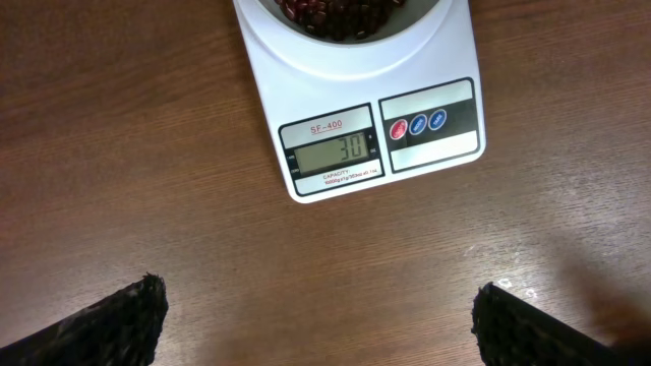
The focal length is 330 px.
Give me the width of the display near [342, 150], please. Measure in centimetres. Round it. 2
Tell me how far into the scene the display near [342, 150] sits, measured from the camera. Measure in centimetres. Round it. 24
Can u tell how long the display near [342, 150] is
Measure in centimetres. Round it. 5
